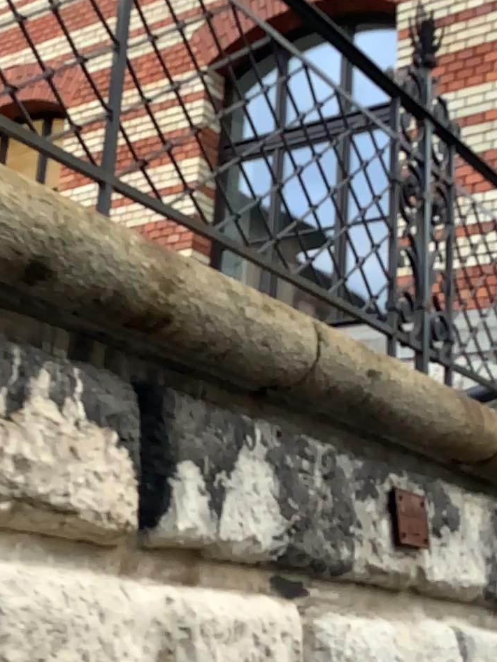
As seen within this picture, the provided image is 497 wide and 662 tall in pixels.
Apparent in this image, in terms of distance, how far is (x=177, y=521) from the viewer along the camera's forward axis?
2.30 metres

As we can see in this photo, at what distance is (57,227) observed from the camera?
1.93 metres

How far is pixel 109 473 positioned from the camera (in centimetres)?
211

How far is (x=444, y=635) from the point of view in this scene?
123 inches

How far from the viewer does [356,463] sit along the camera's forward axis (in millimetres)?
2958

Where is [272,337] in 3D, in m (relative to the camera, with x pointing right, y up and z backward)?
(0.05, -0.01, -2.46)

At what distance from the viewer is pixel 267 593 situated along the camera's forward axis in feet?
8.27

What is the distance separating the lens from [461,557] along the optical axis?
341cm

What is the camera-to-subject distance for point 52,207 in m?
1.94

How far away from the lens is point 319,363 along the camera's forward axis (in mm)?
2630
